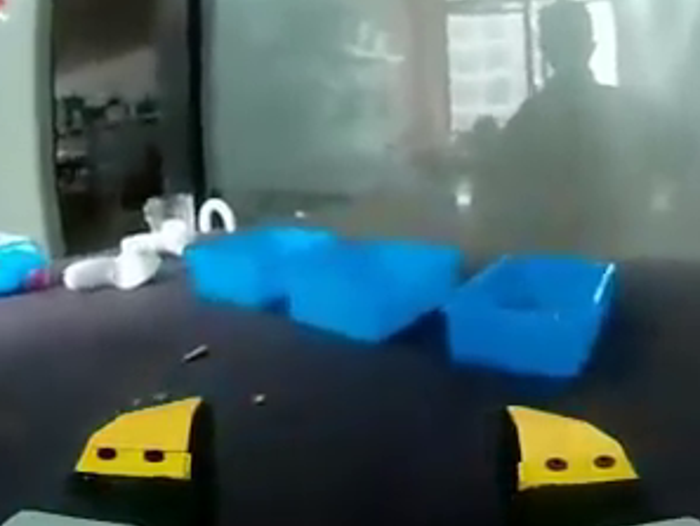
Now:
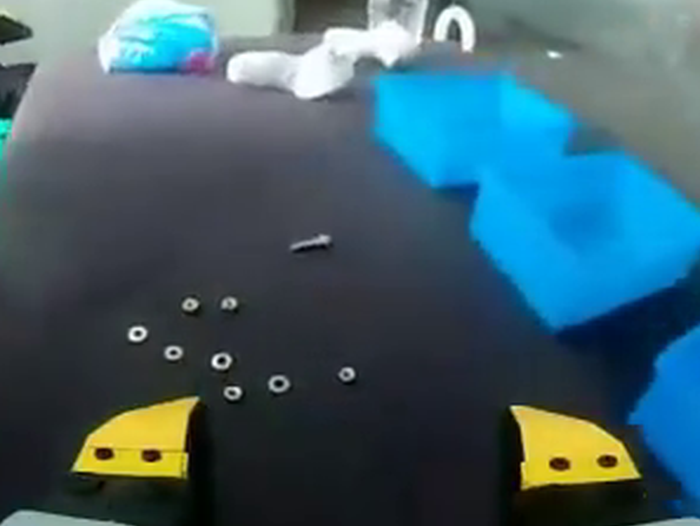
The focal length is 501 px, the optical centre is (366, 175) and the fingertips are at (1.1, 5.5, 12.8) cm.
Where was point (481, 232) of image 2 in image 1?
[301, 316]
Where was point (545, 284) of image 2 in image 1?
[359, 319]
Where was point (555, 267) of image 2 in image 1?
[362, 306]
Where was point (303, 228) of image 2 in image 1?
[186, 347]
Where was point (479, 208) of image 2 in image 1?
[293, 307]
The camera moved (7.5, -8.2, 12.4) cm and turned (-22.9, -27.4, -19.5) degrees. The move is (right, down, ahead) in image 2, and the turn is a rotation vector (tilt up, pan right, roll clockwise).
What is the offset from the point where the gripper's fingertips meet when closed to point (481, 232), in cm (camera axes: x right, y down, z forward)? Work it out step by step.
In image 1: (301, 316)
Lens distortion: small
Without the rotation = (301, 316) rotated by (22.9, 27.4, 19.5) degrees = (535, 126)
Disparity in y = 126 - 232 = -106 px
Pixels from centre = 126 - 175 = -49 px
Depth = (focal length * move down - pixels from centre * move ahead) / disparity = (501 * (-8.2) - (-49) * 12.4) / (-106) = (-4108.2 - (-607.6)) / (-106) = -3500.6 / (-106) = 33.0 cm
Right of the camera ≈ 7.8 cm
Down from the camera ≈ 3.8 cm
From the fingertips = (right, down, depth) - fingertips = (7.8, 3.8, 33.0) - (1.1, 5.5, 12.8) = (6.7, -1.7, 20.2) cm
Would closing now pinch that exact spot? no
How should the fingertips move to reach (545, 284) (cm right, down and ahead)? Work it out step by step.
In image 1: (359, 319)
Lens distortion: small
Without the rotation = (359, 319) rotated by (22.9, 27.4, 19.5) degrees = (593, 151)
Disparity in y = 151 - 284 = -133 px
Pixels from centre = 151 - 175 = -24 px
Depth = (focal length * move down - pixels from centre * move ahead) / disparity = (501 * (-8.2) - (-24) * 12.4) / (-133) = (-4108.2 - (-297.6)) / (-133) = -3810.6 / (-133) = 28.7 cm
Right of the camera ≈ 10.9 cm
Down from the camera ≈ 6.6 cm
From the fingertips = (right, down, depth) - fingertips = (10.9, 6.6, 28.7) - (1.1, 5.5, 12.8) = (9.8, 1.1, 15.9) cm
Would closing now pinch that exact spot? no
